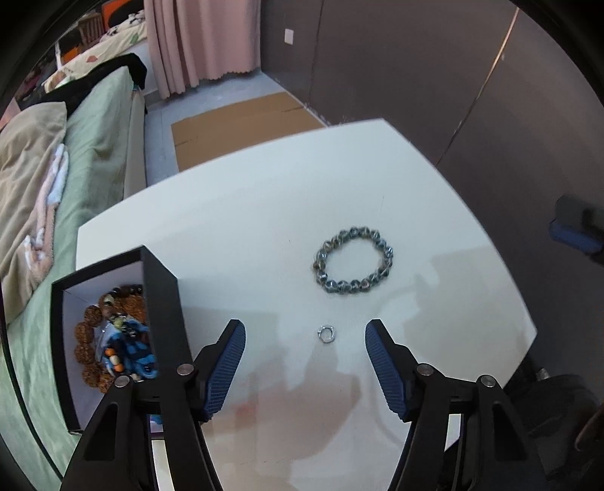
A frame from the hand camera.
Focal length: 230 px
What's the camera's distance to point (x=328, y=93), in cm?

About 83 centimetres.

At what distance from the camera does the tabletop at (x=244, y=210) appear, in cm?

Depth: 21 centimetres.

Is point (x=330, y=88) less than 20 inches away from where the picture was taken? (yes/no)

no

